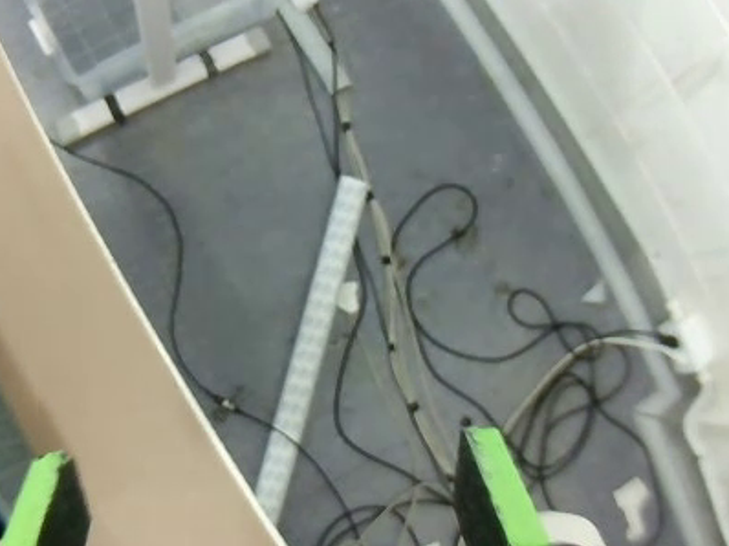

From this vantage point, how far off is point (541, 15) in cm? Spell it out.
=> One hundred thirty-six centimetres
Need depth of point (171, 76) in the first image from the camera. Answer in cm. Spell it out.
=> One hundred thirty-two centimetres
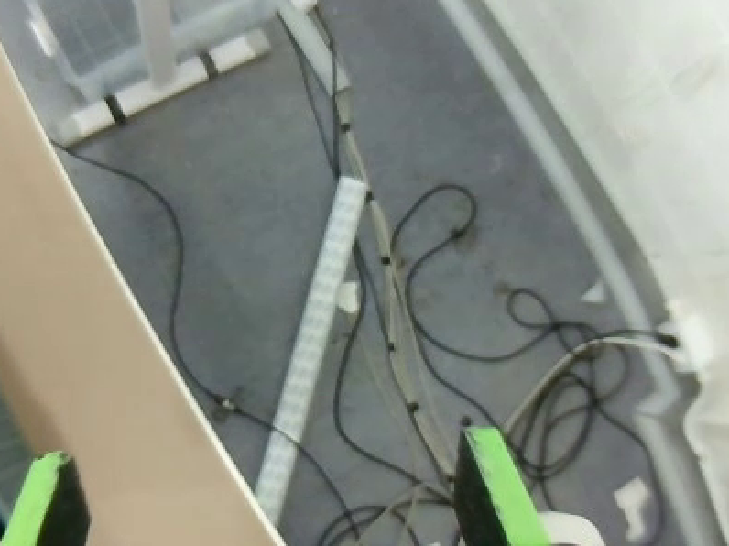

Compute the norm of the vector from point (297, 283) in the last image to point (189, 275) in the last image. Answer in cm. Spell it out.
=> Twenty-two centimetres
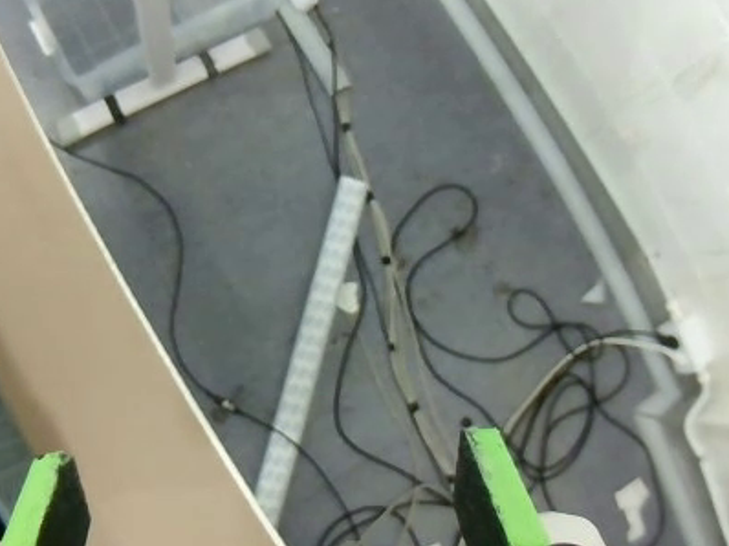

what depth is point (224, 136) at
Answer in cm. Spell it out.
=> One hundred thirty-nine centimetres
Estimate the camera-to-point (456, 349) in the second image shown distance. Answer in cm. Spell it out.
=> One hundred forty-two centimetres
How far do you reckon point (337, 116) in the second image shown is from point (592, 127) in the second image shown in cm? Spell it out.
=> Fifty-seven centimetres
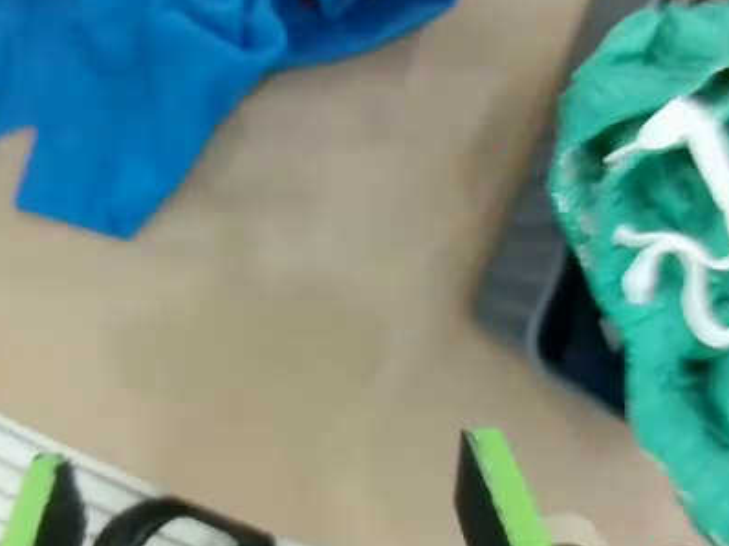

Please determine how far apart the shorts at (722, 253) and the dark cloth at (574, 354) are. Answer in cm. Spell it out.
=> Nine centimetres
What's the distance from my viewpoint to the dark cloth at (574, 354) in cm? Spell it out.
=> Thirty-one centimetres
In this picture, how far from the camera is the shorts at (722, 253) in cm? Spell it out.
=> Twenty-seven centimetres
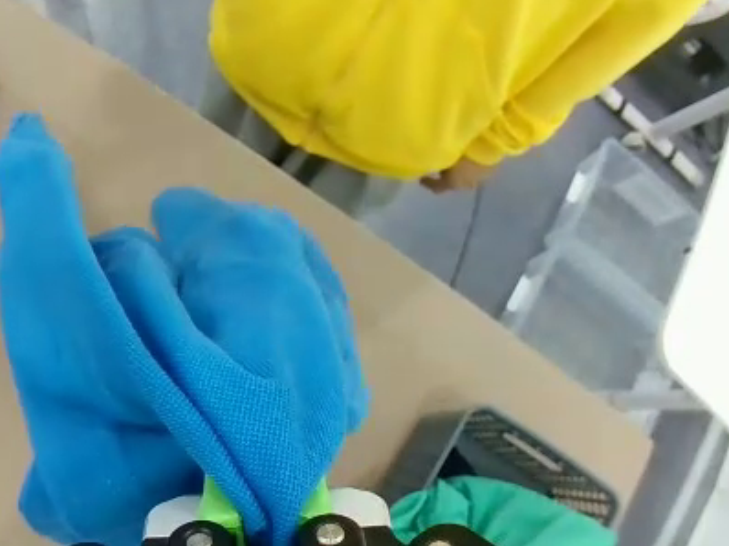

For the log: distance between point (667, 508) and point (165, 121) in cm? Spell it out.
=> One hundred eighty-eight centimetres
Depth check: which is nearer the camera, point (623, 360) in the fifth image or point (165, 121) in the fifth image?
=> Point (165, 121) in the fifth image
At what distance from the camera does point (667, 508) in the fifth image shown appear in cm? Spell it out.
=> One hundred eighty-seven centimetres
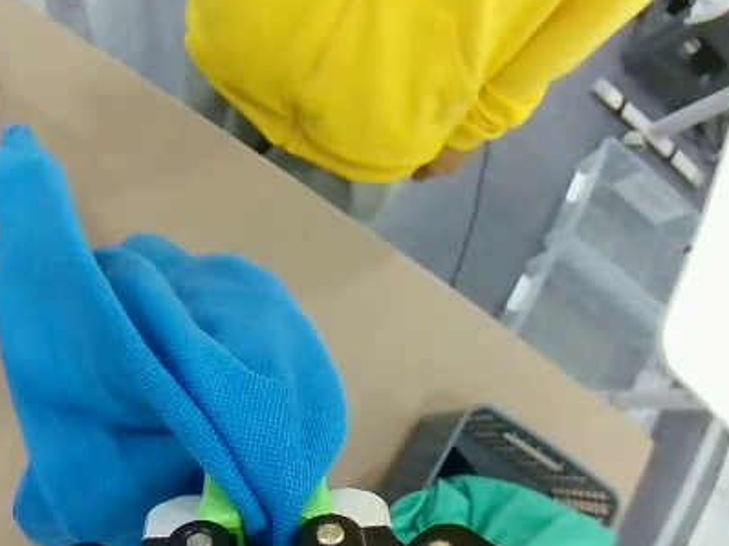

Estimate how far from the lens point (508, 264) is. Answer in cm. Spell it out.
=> One hundred eighty-three centimetres
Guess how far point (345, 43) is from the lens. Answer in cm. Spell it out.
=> Sixty-three centimetres
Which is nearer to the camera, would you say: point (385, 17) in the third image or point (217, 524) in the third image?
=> Point (217, 524) in the third image
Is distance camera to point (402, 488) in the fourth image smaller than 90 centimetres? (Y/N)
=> Y
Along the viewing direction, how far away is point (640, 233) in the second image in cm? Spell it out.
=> One hundred forty-four centimetres
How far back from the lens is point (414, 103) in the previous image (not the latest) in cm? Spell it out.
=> Seventy-one centimetres
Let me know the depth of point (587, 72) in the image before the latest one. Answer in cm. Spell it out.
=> Sixty-three centimetres
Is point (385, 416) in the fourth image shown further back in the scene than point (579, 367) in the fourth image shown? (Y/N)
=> Y
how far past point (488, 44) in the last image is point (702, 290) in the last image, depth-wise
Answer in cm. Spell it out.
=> Thirty-two centimetres
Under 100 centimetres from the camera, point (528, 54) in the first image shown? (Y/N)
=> N
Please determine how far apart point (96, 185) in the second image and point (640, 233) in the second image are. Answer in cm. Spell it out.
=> One hundred twenty centimetres
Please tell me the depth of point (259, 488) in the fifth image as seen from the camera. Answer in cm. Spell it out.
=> Eleven centimetres
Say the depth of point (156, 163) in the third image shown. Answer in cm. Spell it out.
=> One hundred thirty-five centimetres
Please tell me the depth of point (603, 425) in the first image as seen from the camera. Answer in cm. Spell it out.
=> One hundred forty-six centimetres
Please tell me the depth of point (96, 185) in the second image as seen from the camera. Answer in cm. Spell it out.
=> One hundred thirty-two centimetres
